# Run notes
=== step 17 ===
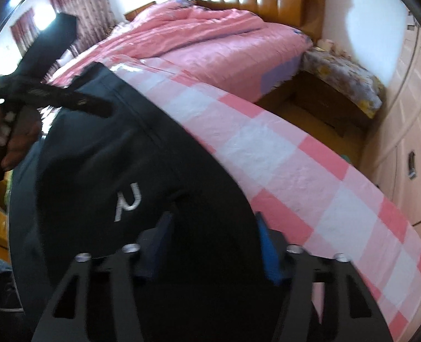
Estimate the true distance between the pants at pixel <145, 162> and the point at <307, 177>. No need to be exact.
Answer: 155 mm.
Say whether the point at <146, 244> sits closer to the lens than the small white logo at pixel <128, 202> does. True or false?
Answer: True.
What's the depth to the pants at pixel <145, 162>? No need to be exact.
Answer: 163 mm.
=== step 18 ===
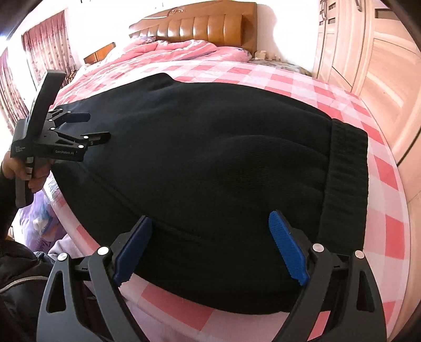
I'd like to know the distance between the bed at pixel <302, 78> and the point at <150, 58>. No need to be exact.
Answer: 934 mm.
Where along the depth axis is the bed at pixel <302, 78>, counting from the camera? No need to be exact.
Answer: 339 mm.
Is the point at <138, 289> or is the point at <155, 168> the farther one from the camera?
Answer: The point at <155, 168>.
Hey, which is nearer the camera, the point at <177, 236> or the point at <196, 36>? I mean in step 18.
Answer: The point at <177, 236>.
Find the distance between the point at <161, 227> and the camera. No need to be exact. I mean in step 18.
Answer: 121 mm.
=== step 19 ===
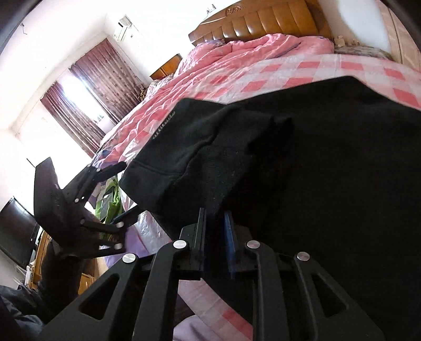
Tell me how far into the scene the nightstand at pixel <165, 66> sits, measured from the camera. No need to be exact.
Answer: 2696 mm.
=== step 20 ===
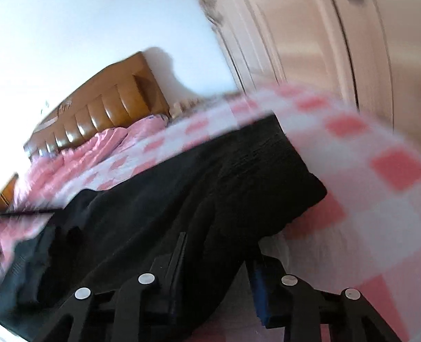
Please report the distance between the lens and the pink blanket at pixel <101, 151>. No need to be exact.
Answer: 1163 mm.
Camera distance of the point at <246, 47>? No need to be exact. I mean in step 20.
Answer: 807 mm.
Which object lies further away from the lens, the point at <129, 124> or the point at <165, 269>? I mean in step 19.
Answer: The point at <129, 124>.
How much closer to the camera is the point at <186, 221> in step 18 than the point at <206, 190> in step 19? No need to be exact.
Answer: 20 mm.
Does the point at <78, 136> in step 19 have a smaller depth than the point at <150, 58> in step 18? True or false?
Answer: False.
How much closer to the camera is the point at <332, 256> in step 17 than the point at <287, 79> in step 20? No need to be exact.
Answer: 437 mm.
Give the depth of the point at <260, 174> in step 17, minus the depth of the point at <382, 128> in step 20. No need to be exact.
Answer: -67 mm.
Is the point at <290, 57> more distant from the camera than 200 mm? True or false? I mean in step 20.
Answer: True.
